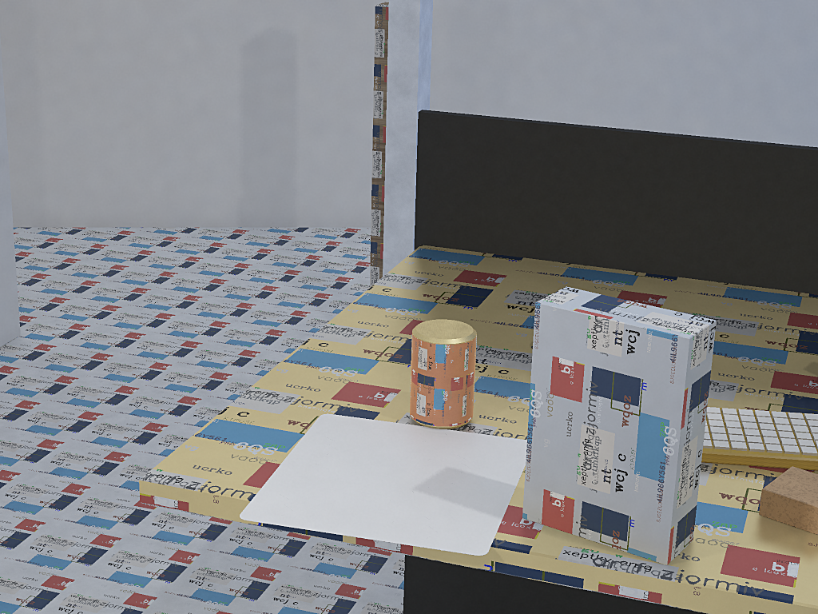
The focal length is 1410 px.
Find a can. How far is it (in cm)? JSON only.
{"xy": [442, 373], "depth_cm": 159.1}
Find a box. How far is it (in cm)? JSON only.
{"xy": [617, 421], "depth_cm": 132.6}
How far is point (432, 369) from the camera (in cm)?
159.2
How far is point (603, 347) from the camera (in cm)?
131.3
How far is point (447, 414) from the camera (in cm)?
160.8
